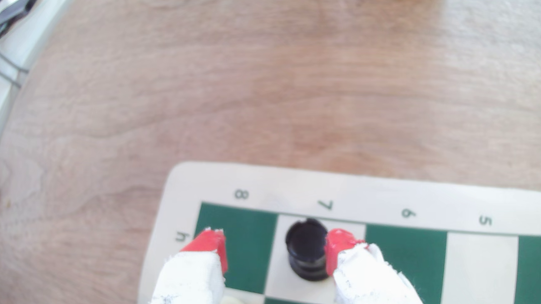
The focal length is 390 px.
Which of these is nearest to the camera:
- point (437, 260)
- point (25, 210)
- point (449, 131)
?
point (437, 260)

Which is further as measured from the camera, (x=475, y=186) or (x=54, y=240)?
(x=54, y=240)

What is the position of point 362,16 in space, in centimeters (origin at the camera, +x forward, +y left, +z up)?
(21.2, -5.4, 8.2)

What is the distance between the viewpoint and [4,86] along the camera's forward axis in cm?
27.6

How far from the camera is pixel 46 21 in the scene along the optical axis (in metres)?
0.306

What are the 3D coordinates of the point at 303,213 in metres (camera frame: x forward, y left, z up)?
(0.166, -0.014, -0.027)

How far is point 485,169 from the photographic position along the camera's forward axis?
158mm

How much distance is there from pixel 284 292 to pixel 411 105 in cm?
10.8

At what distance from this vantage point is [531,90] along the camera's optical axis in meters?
0.171

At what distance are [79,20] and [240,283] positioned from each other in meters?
0.262

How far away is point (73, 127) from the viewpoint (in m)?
0.217

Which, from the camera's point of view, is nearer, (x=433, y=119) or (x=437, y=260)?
(x=437, y=260)

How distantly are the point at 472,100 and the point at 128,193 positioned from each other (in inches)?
7.29

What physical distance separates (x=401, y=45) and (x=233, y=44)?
3.82 inches

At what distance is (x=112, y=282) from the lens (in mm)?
167

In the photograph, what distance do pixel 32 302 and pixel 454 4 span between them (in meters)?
0.325

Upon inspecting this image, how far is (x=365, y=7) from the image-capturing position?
0.215 m

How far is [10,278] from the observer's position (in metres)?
0.178

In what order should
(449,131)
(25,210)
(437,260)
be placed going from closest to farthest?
(437,260), (449,131), (25,210)

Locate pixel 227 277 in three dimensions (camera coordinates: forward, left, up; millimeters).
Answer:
(159, 19, -54)

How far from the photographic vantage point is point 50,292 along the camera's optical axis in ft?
0.555

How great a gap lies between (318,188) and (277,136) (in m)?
0.034

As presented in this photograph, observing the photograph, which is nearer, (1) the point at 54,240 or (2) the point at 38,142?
(1) the point at 54,240
